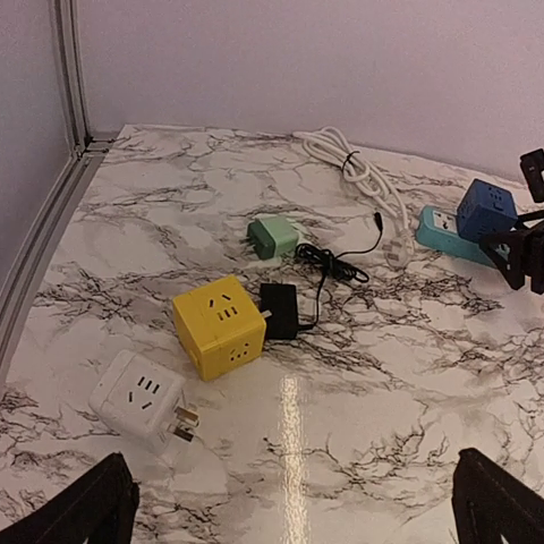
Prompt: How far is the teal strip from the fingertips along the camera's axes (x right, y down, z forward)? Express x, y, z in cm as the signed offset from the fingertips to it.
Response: 19.7, -11.6, 36.9

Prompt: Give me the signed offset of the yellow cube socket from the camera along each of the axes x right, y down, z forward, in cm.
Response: -5.6, 3.8, 29.3

